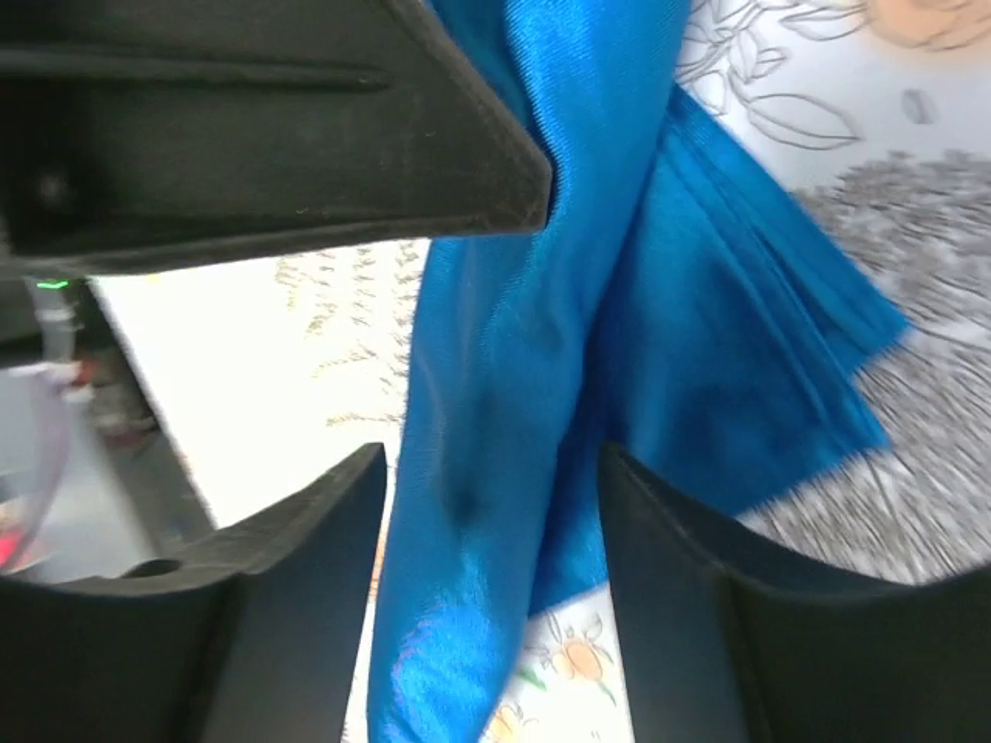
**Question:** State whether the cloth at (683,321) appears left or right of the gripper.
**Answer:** Right

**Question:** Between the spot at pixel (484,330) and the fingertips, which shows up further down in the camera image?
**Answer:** The fingertips

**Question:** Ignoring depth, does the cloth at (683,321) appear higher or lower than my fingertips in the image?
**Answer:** Higher

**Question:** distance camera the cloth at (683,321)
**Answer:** 13.3 cm

